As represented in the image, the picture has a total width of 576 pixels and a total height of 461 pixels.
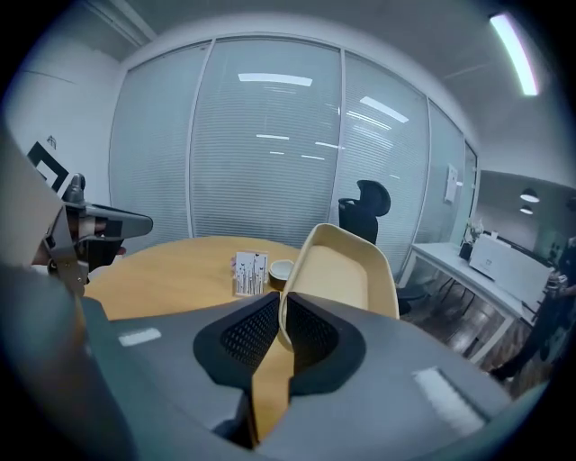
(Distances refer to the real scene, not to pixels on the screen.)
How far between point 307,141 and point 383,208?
641mm

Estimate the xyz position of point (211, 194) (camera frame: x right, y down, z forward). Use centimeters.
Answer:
(-53.0, -24.9, 88.2)

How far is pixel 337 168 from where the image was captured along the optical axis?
0.883 meters

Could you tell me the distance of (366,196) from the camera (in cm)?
64.5

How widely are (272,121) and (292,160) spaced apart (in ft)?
0.995

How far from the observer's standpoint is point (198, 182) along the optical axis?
2.779 feet

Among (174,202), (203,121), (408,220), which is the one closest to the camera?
(203,121)

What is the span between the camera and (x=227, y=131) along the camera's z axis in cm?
75.8

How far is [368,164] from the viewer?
2.901 ft

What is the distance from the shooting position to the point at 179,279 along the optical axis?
1.223 feet

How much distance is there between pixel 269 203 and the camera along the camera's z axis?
932 millimetres

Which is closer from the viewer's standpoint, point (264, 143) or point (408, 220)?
point (264, 143)

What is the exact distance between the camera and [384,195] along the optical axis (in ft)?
1.785

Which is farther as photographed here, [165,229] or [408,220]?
[408,220]

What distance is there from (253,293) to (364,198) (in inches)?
27.14

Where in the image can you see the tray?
(338, 269)

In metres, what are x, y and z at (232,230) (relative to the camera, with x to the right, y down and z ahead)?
(-0.401, 0.007, 0.970)

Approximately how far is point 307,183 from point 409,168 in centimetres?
96.7
